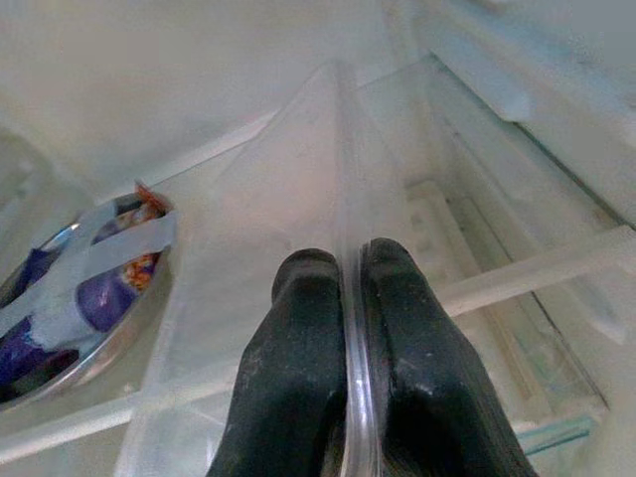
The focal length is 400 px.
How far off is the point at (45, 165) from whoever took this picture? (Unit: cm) ~36.4cm
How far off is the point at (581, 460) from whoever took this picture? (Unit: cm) ~24.3cm
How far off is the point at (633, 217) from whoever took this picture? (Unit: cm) ~14.3cm
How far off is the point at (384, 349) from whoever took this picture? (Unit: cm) ~6.3cm
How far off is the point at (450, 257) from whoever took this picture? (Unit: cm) ~34.1cm
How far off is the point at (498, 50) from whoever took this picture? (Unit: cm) ~19.6cm
